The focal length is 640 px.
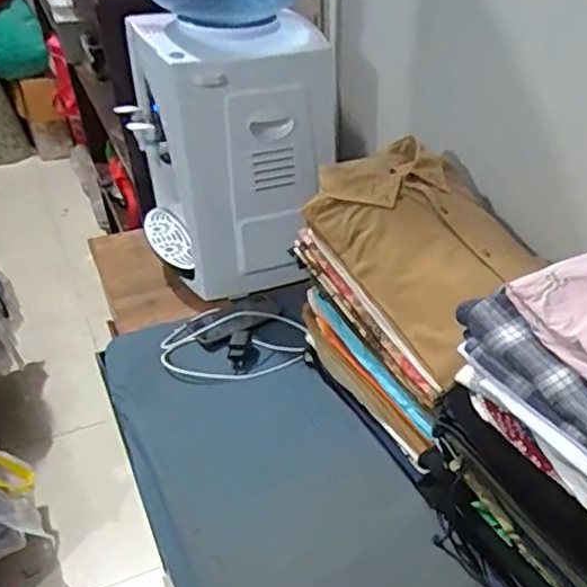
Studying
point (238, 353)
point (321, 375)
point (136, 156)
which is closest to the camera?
point (321, 375)

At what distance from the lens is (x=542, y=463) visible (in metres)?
0.58

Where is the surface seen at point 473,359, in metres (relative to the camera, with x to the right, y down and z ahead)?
(0.183, 0.067, 0.629)

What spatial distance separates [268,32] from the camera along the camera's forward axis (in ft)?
3.81

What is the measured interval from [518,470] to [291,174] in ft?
2.48

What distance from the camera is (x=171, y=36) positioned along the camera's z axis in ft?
3.89

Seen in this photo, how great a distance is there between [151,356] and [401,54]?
0.73 m

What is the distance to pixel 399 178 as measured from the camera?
2.960ft

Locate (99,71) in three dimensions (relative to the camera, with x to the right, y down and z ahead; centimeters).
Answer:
(-53.2, -60.3, 205.2)

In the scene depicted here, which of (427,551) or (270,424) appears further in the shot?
(270,424)

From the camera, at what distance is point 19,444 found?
2065mm

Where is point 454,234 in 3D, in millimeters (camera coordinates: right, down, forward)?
(212, -73, 840)

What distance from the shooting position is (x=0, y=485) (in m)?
1.62

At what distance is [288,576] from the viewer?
758 mm

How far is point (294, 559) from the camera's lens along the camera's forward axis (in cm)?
78.9

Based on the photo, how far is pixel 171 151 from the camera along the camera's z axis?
122.4 cm

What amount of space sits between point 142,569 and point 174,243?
2.895 ft

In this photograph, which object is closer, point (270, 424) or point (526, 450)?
point (526, 450)

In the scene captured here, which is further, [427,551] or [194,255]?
[194,255]

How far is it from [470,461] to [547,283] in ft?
0.72

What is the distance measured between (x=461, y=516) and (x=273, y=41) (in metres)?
0.85

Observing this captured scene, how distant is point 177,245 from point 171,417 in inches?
16.45

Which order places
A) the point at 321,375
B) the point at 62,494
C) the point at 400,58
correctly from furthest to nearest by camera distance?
the point at 62,494 > the point at 400,58 > the point at 321,375
